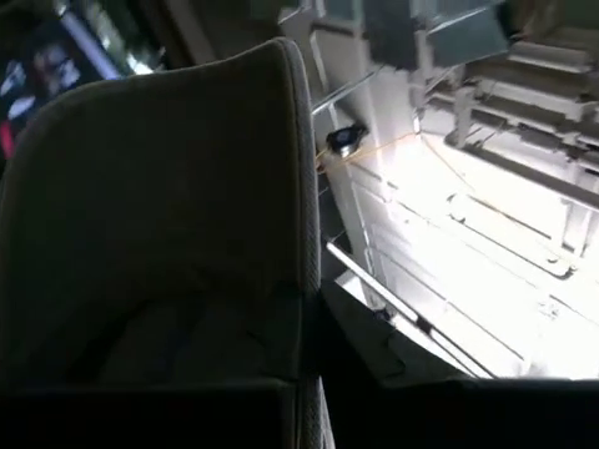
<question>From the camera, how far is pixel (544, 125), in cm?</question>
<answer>Approximately 214 cm.</answer>
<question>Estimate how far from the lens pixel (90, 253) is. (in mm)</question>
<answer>Pixel (90, 253) sits about 153 mm away.</answer>
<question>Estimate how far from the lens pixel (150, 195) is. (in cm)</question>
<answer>About 15 cm from the camera.</answer>
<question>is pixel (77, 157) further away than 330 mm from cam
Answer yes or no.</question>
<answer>No</answer>
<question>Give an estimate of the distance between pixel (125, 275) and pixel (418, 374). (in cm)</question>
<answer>Roughly 13 cm in a straight line.</answer>
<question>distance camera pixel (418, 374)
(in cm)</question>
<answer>Around 6 cm.</answer>
